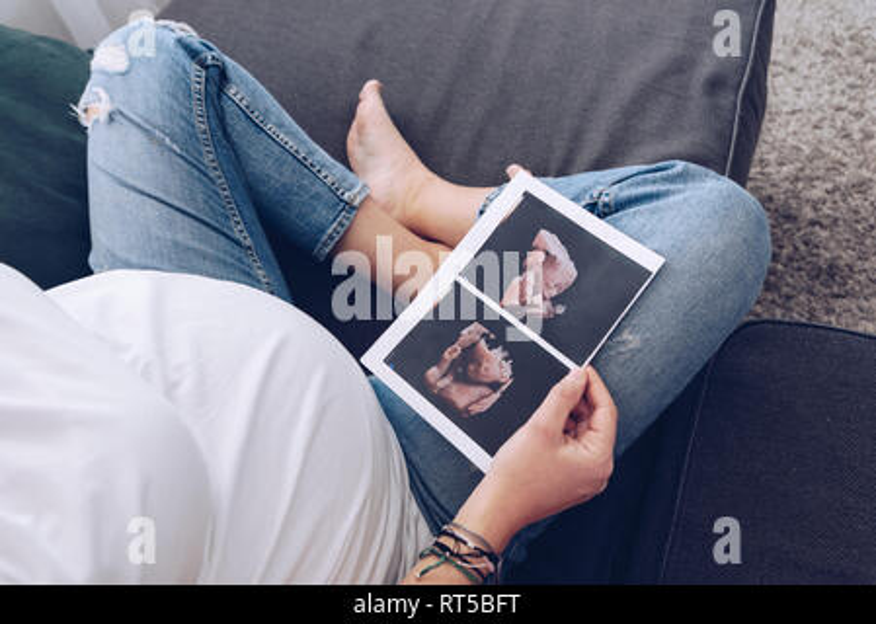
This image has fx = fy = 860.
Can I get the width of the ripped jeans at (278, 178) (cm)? 46.6 centimeters
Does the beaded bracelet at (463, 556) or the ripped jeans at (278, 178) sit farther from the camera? The ripped jeans
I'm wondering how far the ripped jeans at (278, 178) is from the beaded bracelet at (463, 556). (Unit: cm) 48.0 centimeters
